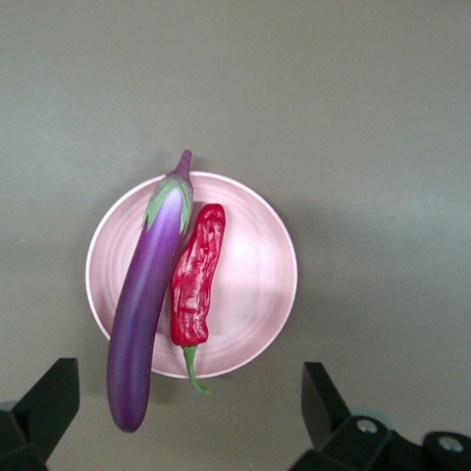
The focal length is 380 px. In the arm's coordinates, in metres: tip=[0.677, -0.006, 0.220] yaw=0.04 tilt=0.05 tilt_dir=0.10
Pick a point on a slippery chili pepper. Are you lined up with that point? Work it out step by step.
Slippery chili pepper: at (190, 285)
Going straight down, the gripper lands at: (194, 292)
Offset right in the image ≈ -0.004 m
Offset up in the image ≈ 0.007 m
Image right, in the arm's axes = (cos(yaw), sin(yaw)) = (cos(0.04), sin(0.04)) = (0.999, 0.040)
Image up, in the arm's axes = (-sin(yaw), cos(yaw)) = (-0.040, 0.999)
Move = offset right * image right + offset up * image up = -0.004 * (0.999, 0.040) + 0.007 * (-0.040, 0.999) = (-0.004, 0.007) m
Target = tip + move = (0.677, -0.006) + (-0.004, 0.007) = (0.673, 0.001) m
Length of the move = sqrt((-0.004)^2 + 0.007^2) = 0.008 m
Lined up (within 0.02 m)? 0.008 < 0.02, so yes
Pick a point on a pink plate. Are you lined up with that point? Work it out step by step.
Pink plate: at (254, 287)
Going straight down, the gripper lands at: (194, 292)
Offset right in the image ≈ 0.059 m
Offset up in the image ≈ -0.004 m
Image right, in the arm's axes = (cos(yaw), sin(yaw)) = (cos(0.04), sin(0.04)) = (0.999, 0.040)
Image up, in the arm's axes = (-sin(yaw), cos(yaw)) = (-0.040, 0.999)
Move = offset right * image right + offset up * image up = 0.059 * (0.999, 0.040) + (-0.004) * (-0.040, 0.999) = (0.059, -0.002) m
Target = tip + move = (0.677, -0.006) + (0.059, -0.002) = (0.736, -0.008) m
Length of the move = sqrt(0.059^2 + (-0.002)^2) = 0.059 m
Lined up (within 0.02 m)? 0.059 >= 0.02, so no
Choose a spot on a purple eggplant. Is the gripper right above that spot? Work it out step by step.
Purple eggplant: at (169, 210)
Going straight down, the gripper lands at: (194, 292)
Offset right in the image ≈ -0.019 m
Offset up in the image ≈ 0.074 m
Image right, in the arm's axes = (cos(yaw), sin(yaw)) = (cos(0.04), sin(0.04)) = (0.999, 0.040)
Image up, in the arm's axes = (-sin(yaw), cos(yaw)) = (-0.040, 0.999)
Move = offset right * image right + offset up * image up = -0.019 * (0.999, 0.040) + 0.074 * (-0.040, 0.999) = (-0.022, 0.073) m
Target = tip + move = (0.677, -0.006) + (-0.022, 0.073) = (0.655, 0.067) m
Length of the move = sqrt((-0.022)^2 + 0.073^2) = 0.076 m
Lined up (within 0.02 m)? 0.076 >= 0.02, so no
